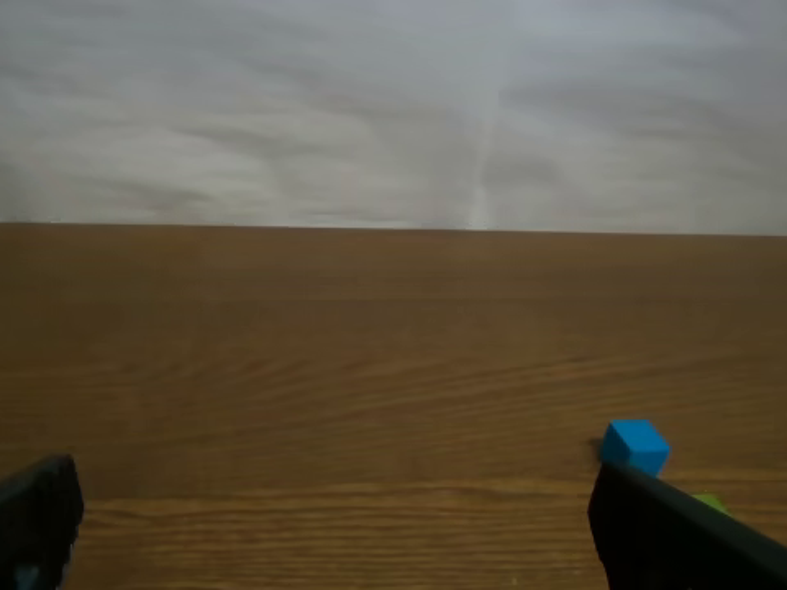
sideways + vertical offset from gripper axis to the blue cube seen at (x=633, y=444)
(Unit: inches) right 6.8 and down 5.9
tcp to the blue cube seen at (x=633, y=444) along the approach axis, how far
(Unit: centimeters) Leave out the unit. 18.7
